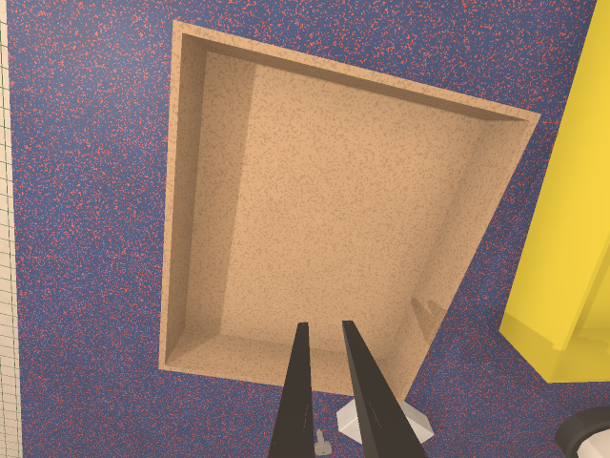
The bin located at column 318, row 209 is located 0.116 meters from the end effector's fingertips.
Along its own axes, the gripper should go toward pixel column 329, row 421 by 0.021 meters right and 0.247 meters down.
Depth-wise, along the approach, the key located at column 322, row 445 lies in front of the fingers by 0.110 meters.
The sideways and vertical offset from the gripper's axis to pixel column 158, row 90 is 0.120 meters left and 0.124 meters up.
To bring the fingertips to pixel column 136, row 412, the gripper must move 0.211 meters left, 0.225 meters down and 0.113 meters forward.
